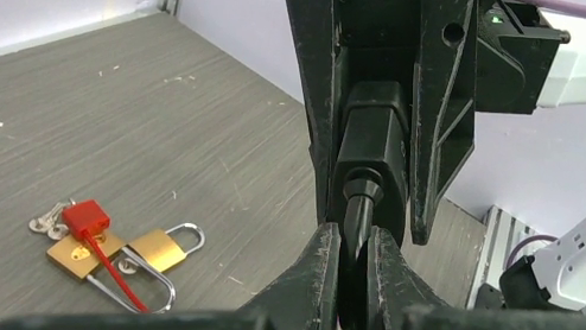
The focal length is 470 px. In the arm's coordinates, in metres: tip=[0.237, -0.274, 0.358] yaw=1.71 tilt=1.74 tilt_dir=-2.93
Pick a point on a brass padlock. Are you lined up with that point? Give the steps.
Brass padlock: pixel (157, 246)
Spot straight below the gripper: (348, 235)
Offset right in the image ≈ -0.088 m
Offset up in the image ≈ 0.227 m, ignoring height (the point only appears below the landing spot because of the viewpoint)
Image right, in the arm's axes = (cos(yaw), sin(yaw)) = (cos(1.71), sin(1.71)) = (-0.139, 0.990)
Image up, in the arm's axes = (-sin(yaw), cos(yaw)) = (-0.990, -0.139)
Move = offset right × image right + offset up × image up = -0.088 × (-0.139, 0.990) + 0.227 × (-0.990, -0.139) = (-0.212, -0.119) m
New position = tip + move = (0.237, -0.274) + (-0.212, -0.119) = (0.025, -0.393) m
Length of the move = √((-0.212)² + (-0.119)²) = 0.243 m
Lined up (within 0.02 m)? 0.243 ≥ 0.02, so no
